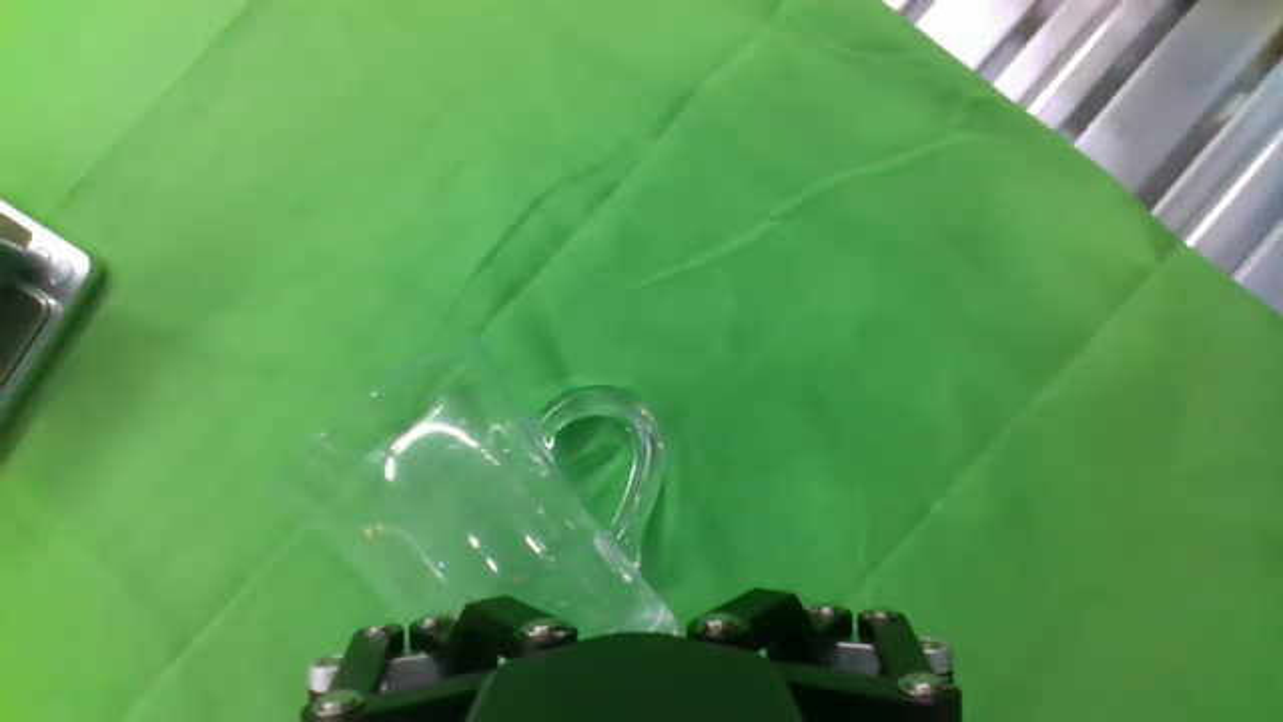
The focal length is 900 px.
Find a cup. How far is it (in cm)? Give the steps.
Position in the image: (444, 502)
Edge pixels: (298, 466), (654, 501)
Size in pixels = √((654 − 298)² + (501 − 466)²) = 358 px
Real size ≈ 14.7 cm
Depth = focal length × real size ÷ size in pixels = 900 × 14.7 ÷ 358 = 37.0 cm
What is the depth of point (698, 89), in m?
0.38
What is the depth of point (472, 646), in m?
0.16
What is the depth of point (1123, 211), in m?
0.35
